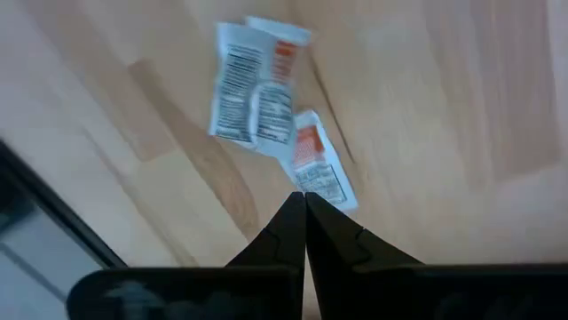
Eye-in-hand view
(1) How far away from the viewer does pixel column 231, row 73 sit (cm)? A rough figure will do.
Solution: Around 14 centimetres
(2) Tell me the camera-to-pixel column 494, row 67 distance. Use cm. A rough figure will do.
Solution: Around 13 centimetres
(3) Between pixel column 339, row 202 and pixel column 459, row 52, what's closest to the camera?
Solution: Pixel column 459, row 52
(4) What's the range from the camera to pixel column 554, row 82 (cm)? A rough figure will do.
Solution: Around 13 centimetres
